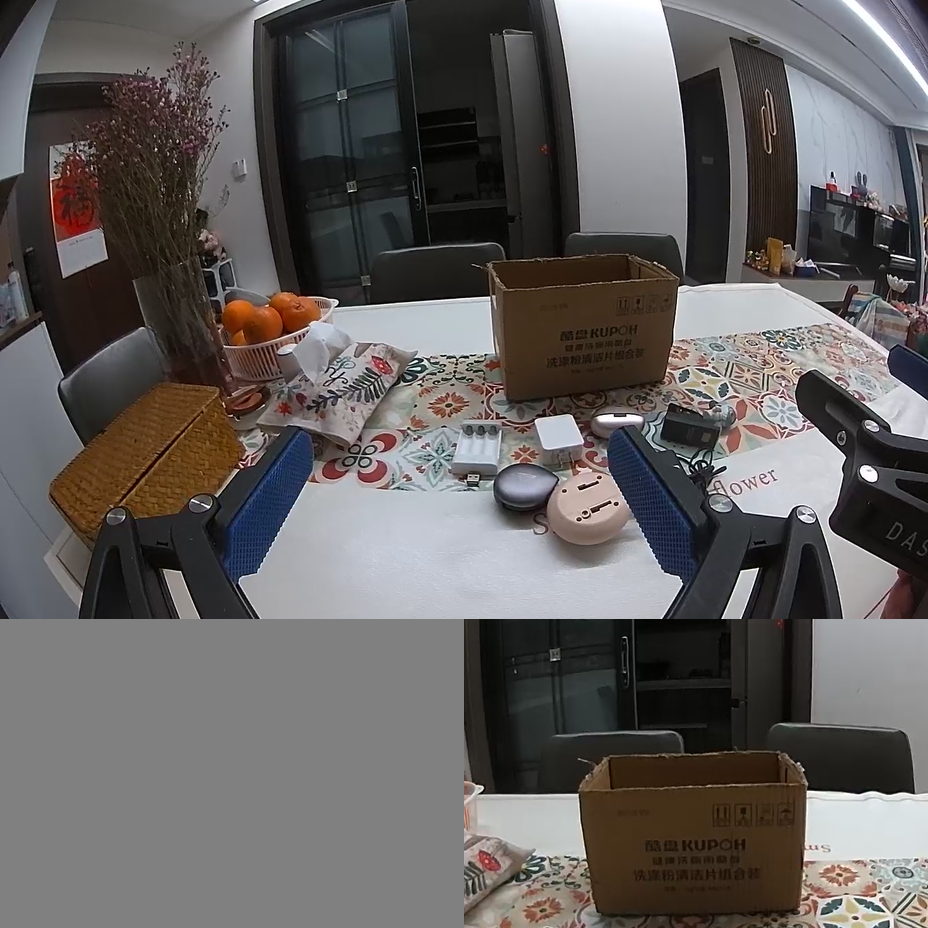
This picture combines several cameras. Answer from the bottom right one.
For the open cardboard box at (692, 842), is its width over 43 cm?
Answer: no
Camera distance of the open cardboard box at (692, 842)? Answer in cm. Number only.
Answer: 41.1
